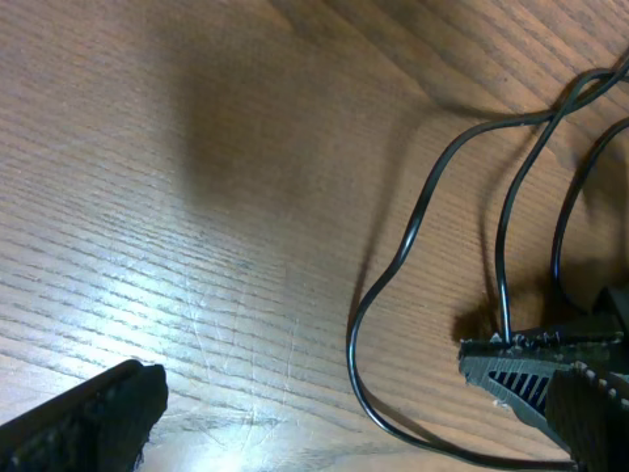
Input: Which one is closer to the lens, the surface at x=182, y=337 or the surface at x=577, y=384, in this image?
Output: the surface at x=577, y=384
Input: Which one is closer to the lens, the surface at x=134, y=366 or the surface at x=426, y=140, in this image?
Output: the surface at x=134, y=366
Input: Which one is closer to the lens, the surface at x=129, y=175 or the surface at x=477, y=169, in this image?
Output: the surface at x=129, y=175
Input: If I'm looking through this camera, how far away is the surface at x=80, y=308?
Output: 197 mm
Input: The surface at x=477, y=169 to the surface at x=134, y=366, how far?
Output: 191 mm
